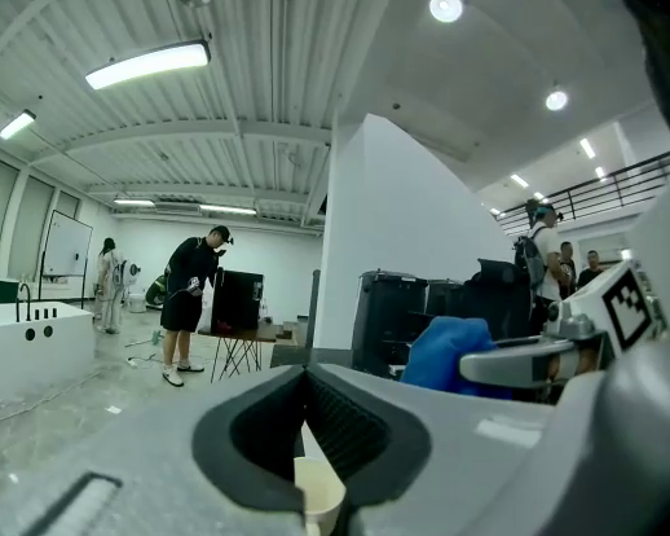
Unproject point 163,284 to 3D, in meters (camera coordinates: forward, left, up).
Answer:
(1.665, 1.883, -0.176)

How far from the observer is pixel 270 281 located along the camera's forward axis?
4393mm

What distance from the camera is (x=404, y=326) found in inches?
62.93

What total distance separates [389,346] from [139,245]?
579.5cm

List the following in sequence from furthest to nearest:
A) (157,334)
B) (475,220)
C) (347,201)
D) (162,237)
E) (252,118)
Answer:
(162,237) → (475,220) → (157,334) → (252,118) → (347,201)

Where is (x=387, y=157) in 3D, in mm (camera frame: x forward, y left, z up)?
(2618, -789, 1588)

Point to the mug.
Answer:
(317, 492)

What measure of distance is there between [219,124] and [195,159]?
3.767 ft

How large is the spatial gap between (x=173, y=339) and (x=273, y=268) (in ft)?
9.692

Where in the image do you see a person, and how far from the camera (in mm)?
[190, 302], 1661 mm

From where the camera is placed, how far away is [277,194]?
349.6cm

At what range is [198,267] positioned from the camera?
168.2 cm

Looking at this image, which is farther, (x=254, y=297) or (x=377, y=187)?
(x=377, y=187)

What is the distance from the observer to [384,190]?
2.492 meters

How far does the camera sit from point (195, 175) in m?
2.814

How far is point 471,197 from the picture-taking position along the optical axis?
3.133 meters

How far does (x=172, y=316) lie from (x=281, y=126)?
2389 mm

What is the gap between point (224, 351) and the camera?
2.566 metres

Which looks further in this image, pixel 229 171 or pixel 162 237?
pixel 162 237
